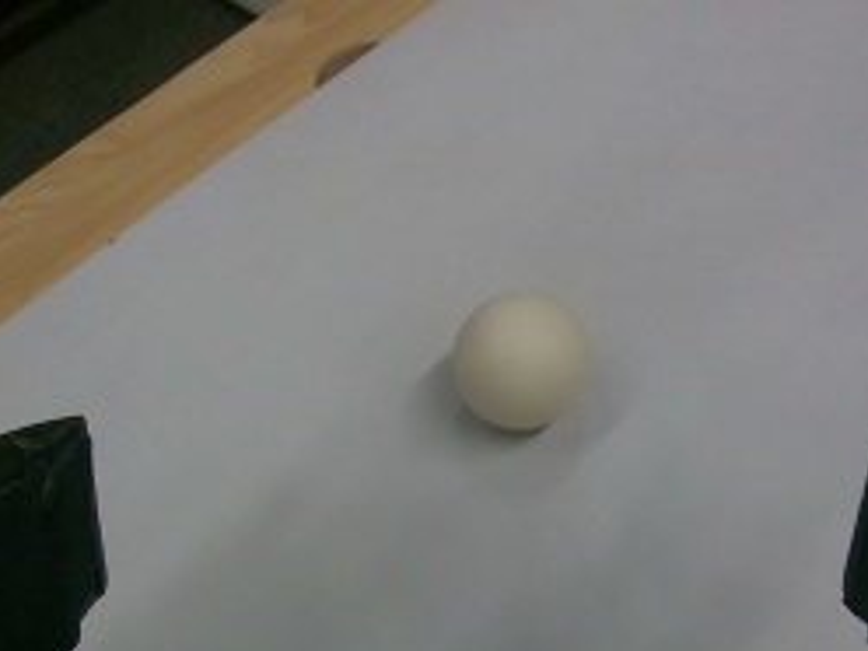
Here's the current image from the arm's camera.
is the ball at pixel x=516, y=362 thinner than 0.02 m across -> No
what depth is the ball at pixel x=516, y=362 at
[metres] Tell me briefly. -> Roughly 0.209 m from the viewpoint.
